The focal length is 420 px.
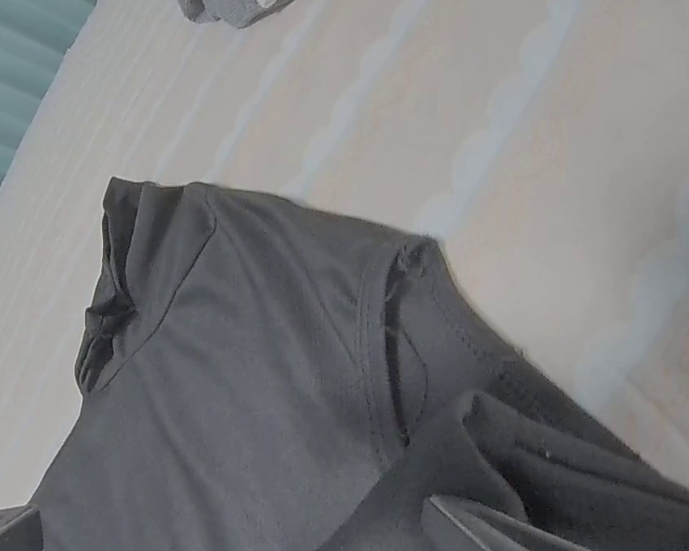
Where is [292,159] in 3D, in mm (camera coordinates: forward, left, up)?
(219, 26, 61)

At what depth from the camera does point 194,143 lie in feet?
0.926

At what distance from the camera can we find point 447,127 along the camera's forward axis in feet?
0.567

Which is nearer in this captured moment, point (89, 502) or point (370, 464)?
point (370, 464)

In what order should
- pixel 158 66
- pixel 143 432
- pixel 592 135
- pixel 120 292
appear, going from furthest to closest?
pixel 158 66 > pixel 120 292 > pixel 143 432 > pixel 592 135

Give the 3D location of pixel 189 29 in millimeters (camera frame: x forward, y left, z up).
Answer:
(361, 139, 246)

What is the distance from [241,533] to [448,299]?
0.128 meters

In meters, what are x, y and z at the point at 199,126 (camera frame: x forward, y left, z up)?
(0.287, 0.102, 0.112)

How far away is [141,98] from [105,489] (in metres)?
0.369

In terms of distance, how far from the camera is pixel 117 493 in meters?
0.207

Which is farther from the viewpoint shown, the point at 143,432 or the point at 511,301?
the point at 143,432

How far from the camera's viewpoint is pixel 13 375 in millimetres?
393

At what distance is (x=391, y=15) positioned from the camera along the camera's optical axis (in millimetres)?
209

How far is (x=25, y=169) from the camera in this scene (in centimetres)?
71.2

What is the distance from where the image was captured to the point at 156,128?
0.331 meters

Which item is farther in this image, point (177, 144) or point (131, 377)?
point (177, 144)

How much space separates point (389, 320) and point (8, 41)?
1502 millimetres

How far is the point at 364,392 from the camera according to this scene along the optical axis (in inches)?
5.92

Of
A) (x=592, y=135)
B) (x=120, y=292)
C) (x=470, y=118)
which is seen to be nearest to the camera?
(x=592, y=135)

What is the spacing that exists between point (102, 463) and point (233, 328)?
14.1 centimetres

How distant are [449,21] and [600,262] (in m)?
0.130

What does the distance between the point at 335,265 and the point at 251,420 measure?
0.077 meters

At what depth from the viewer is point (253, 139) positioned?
0.796 ft
